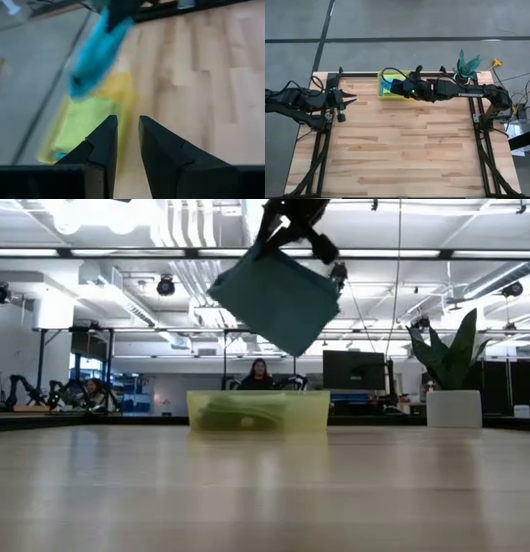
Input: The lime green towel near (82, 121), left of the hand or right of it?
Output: left
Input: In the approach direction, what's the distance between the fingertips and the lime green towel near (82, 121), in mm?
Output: 337 millimetres
